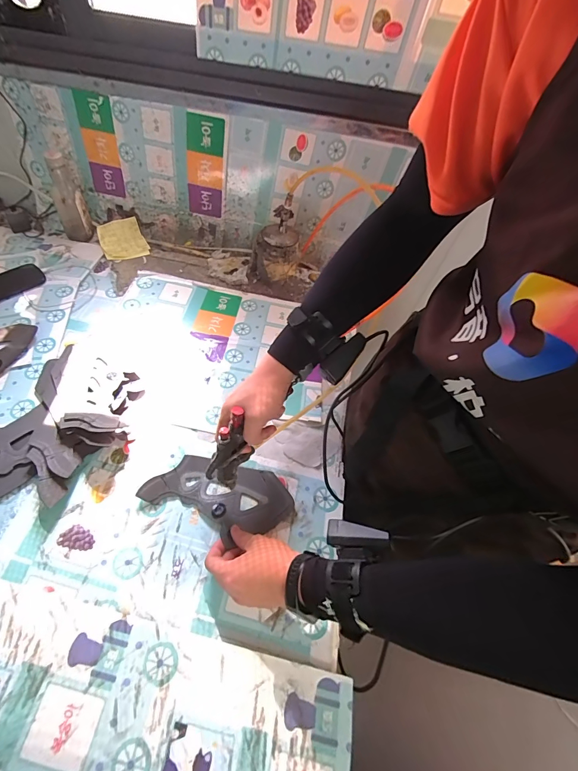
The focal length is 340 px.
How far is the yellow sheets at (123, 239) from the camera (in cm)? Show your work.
Edge pixels: (99, 245), (143, 236)
Actual size ≈ 12.0 cm
Size in the image = √((143 − 99)² + (245 − 236)²) = 45 px
Distance from the camera = focal length × actual size / size in the image = 340 × 12.0 / 45 = 90.7 cm
